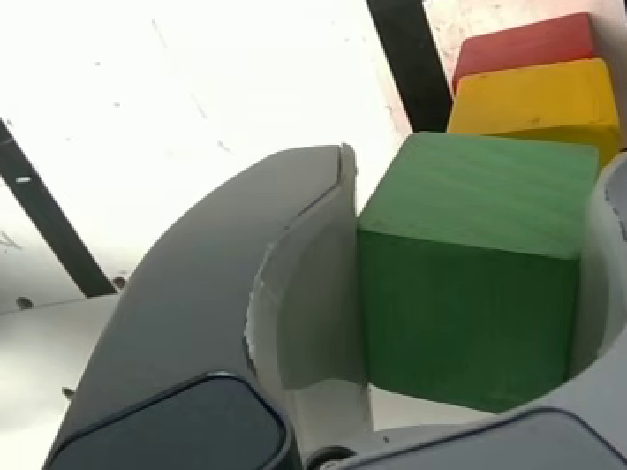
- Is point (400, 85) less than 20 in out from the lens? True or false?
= true
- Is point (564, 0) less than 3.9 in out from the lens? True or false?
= false
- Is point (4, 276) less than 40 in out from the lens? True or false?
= true
